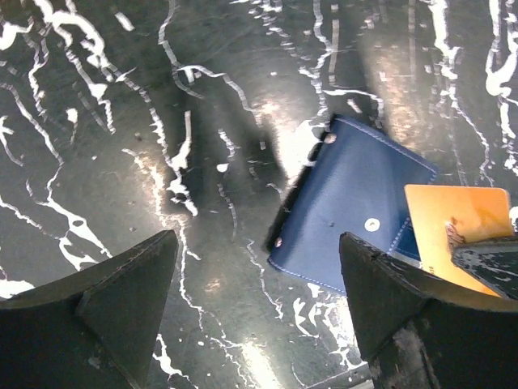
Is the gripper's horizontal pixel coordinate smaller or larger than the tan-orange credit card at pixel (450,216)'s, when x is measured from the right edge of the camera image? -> Larger.
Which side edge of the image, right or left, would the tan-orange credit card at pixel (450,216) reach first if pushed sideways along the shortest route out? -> Right.
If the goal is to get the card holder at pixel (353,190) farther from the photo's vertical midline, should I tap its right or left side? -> Left.
